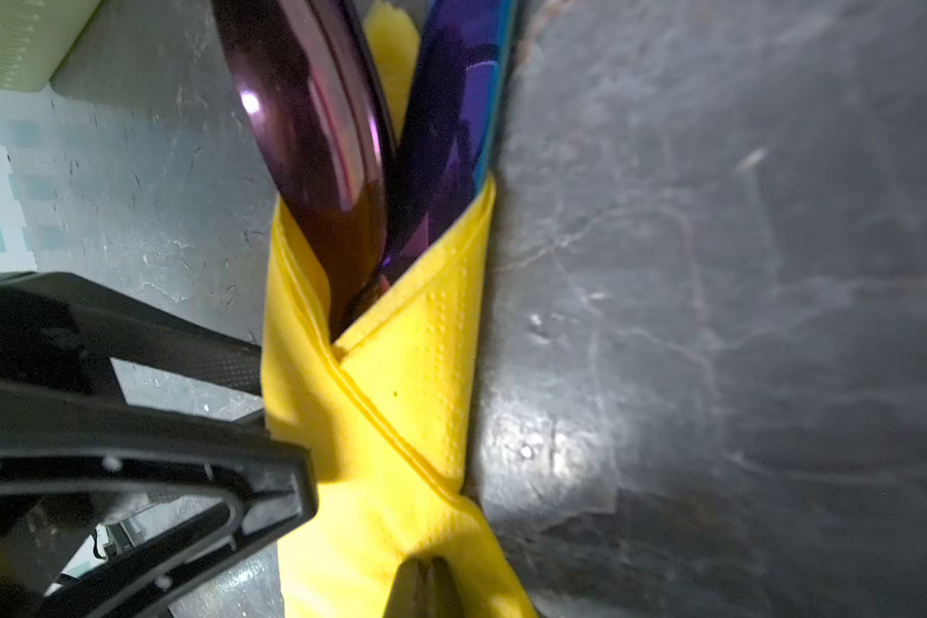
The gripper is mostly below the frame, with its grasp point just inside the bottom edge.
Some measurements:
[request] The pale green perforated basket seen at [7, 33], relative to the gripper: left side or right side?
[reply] left
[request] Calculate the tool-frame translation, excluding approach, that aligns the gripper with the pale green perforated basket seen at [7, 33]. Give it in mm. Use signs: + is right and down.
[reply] [-175, -121]
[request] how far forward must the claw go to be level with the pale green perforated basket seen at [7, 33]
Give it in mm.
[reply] 155
